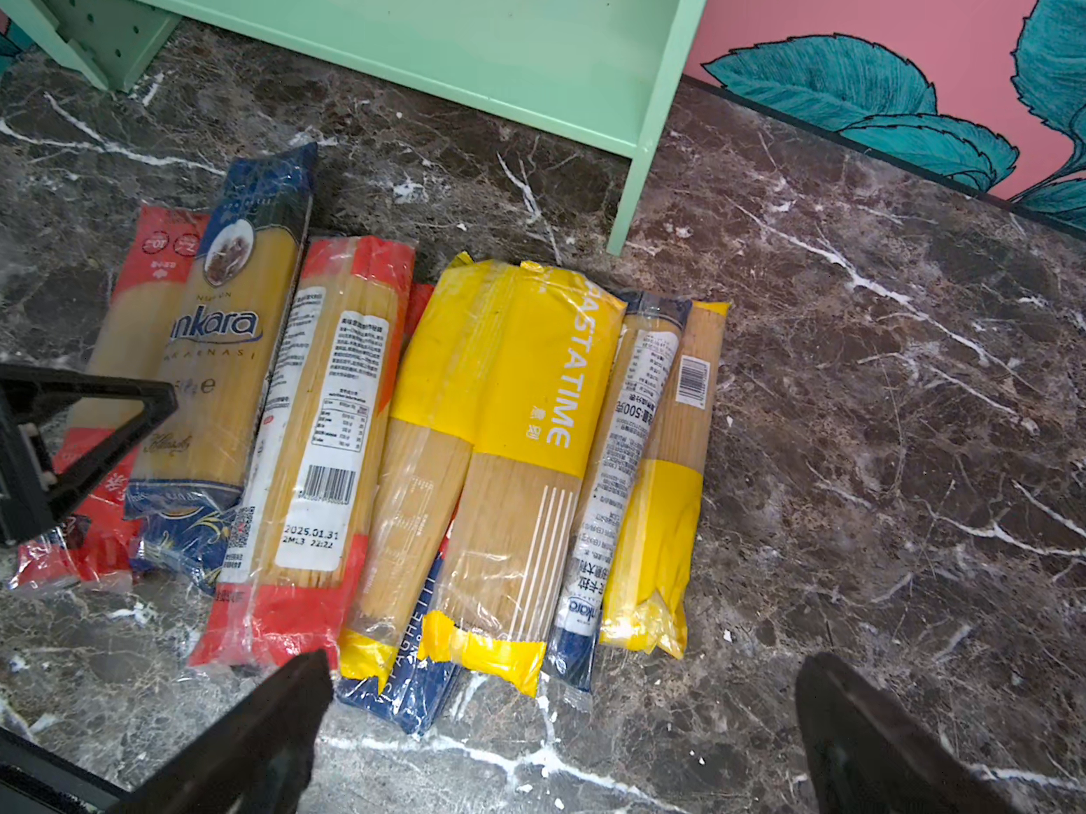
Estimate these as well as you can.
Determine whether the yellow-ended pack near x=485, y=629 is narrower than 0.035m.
No.
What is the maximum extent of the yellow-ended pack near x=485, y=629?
0.260m or so.
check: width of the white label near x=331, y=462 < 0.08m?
Yes.
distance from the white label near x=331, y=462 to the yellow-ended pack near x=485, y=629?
roughly 0.136m
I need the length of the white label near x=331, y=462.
Around 0.162m long.
